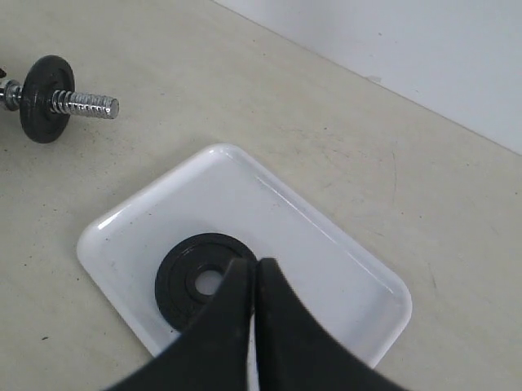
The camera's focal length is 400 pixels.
Q1. Quick check: the white tray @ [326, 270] or the dumbbell bar, which is closer to the claw?
A1. The white tray.

Q2. Which way must you shift to be aligned with the black plate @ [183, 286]: left or right?
A2. Left.

Q3. How much does the wrist need to advance for the fingertips to be even with the black plate in inches?
A3. 7.6 inches.

